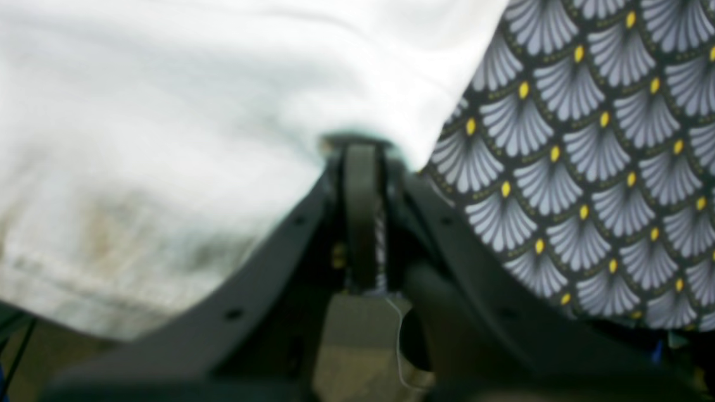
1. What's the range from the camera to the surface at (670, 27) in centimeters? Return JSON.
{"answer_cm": 13.2}
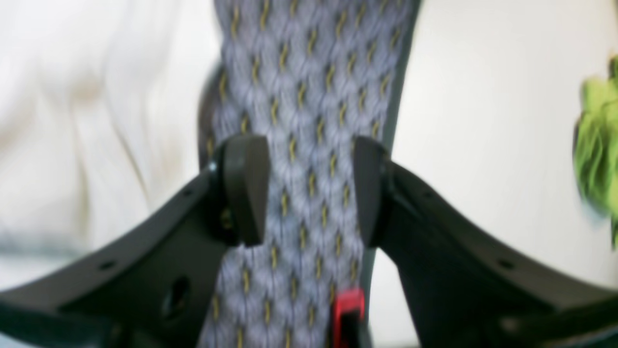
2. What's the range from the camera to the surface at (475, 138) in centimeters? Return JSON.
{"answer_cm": 29.7}
